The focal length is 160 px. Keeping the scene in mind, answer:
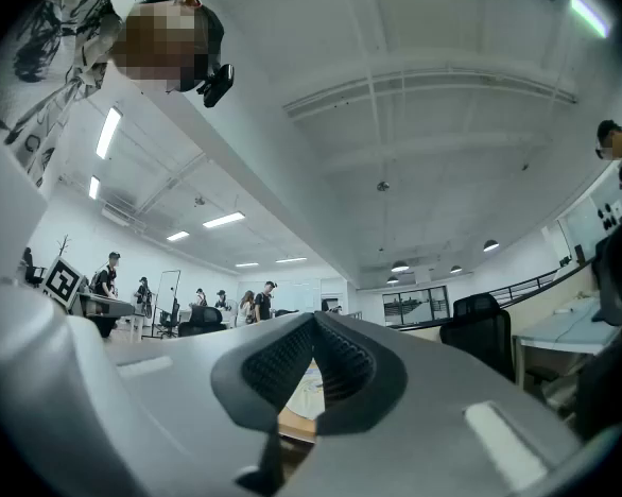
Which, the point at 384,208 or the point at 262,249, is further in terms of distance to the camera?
the point at 262,249

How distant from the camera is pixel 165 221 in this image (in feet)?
13.898

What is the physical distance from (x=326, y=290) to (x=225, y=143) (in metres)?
5.779

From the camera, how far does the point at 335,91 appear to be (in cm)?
137.7

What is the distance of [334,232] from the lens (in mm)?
3347

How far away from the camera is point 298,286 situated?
248.42 inches

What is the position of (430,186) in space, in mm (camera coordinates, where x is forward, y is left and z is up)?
(2973, -2713, 1365)

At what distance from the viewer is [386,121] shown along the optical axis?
6.061 feet

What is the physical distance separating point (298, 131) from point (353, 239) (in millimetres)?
3866

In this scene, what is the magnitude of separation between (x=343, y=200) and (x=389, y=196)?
108.9 centimetres

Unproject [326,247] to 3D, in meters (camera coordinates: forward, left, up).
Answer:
(2.756, -0.265, 0.008)

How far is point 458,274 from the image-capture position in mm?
5392

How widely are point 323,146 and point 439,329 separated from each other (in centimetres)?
275.7

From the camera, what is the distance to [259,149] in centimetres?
121.5

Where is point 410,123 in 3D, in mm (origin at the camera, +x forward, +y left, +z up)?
(1815, -1542, 1897)

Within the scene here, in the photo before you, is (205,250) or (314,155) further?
(205,250)

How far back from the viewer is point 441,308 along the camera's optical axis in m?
5.276

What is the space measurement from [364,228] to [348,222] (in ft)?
2.095

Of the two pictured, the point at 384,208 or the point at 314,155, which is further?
the point at 384,208

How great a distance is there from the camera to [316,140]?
2.223 m

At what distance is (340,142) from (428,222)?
3.885 m

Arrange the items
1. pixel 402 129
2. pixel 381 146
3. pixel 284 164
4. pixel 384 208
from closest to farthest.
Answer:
pixel 284 164
pixel 402 129
pixel 381 146
pixel 384 208

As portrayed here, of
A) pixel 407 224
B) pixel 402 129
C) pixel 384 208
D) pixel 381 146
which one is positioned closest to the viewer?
pixel 402 129
